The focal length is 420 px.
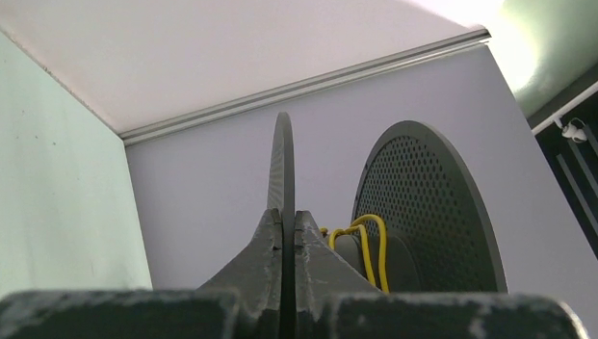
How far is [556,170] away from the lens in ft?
8.316

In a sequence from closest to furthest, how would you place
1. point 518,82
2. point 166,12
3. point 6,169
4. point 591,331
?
1. point 6,169
2. point 166,12
3. point 591,331
4. point 518,82

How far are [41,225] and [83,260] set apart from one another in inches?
3.92

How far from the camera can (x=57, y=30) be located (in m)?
0.626

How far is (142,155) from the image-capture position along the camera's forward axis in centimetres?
98.3

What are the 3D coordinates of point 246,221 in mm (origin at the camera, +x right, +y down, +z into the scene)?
(-120, 117, 939)

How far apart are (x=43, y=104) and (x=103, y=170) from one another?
0.186m

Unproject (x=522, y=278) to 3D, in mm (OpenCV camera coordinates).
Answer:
(484, 237, 895)

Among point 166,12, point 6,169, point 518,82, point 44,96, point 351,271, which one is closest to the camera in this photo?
point 351,271

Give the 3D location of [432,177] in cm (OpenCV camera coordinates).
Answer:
(5.2, 0.3, 16.1)

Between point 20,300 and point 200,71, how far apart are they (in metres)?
0.858

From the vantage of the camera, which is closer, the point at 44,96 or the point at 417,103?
the point at 44,96

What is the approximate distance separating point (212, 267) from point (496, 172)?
68.5 cm

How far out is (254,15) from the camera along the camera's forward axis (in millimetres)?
742

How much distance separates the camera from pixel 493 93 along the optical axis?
1022 mm

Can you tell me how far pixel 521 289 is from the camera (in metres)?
0.889

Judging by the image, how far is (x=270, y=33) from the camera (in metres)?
0.802

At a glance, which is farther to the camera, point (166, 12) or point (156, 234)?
point (156, 234)

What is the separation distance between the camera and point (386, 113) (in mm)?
1010

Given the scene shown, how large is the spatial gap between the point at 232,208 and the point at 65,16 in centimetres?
50.4

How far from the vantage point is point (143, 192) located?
0.957 m

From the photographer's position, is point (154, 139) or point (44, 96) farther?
point (154, 139)

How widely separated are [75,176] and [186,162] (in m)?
0.346
